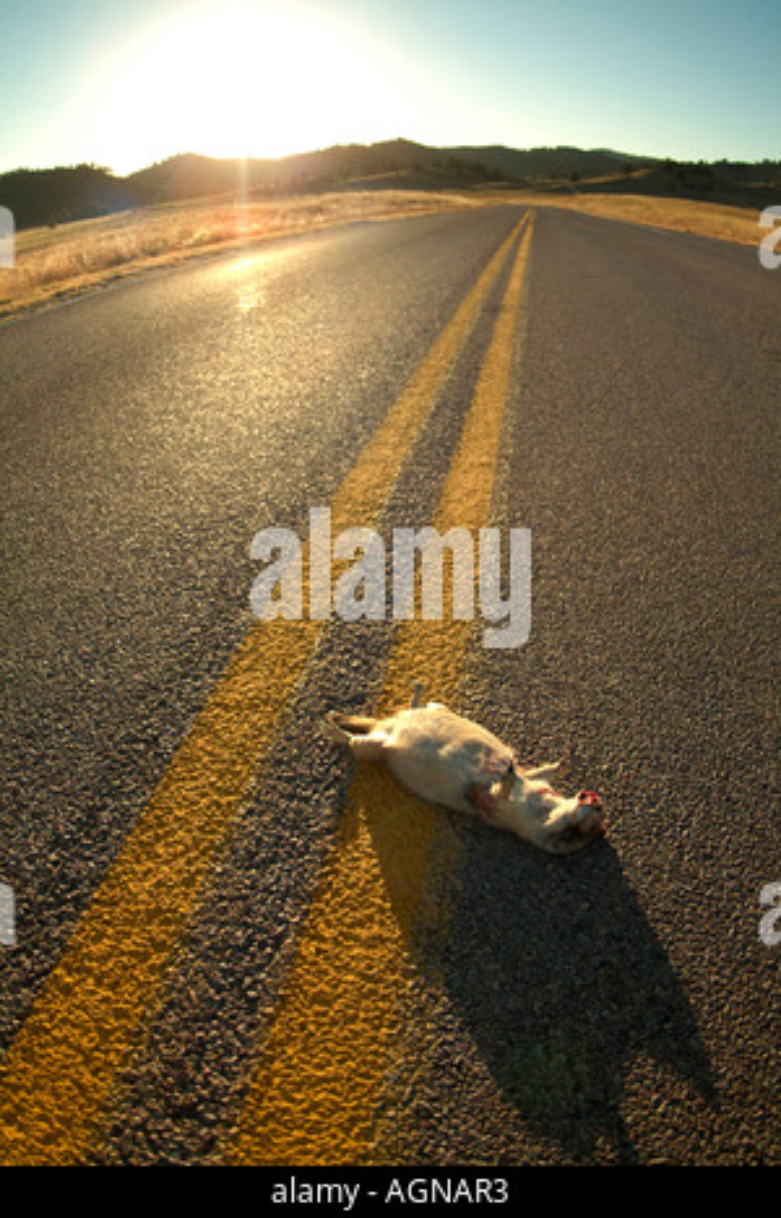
Which object lies further away from the lens, the dead animal at <469, 774> or the spot at <274, 670>?
A) the dead animal at <469, 774>
B) the spot at <274, 670>
B) the spot at <274, 670>
Okay, the spot at <404, 748> versus the spot at <360, 670>: which one's closer to the camera?
A) the spot at <360, 670>
B) the spot at <404, 748>
B) the spot at <404, 748>
Between the dead animal at <469, 774> and the spot at <360, 670>, how far is it?
A) 25.9 cm
B) 17.6 cm
A) 25.9 cm
How far from the camera would you say the spot at <100, 675> is?
A) 217.1 cm
B) 103.1 cm
B) 103.1 cm
Distance between the spot at <274, 670> and the spot at <100, 675> please
A) 111.6 cm
B) 23.2 cm
C) 10.6 cm
D) 50.9 cm
B) 23.2 cm
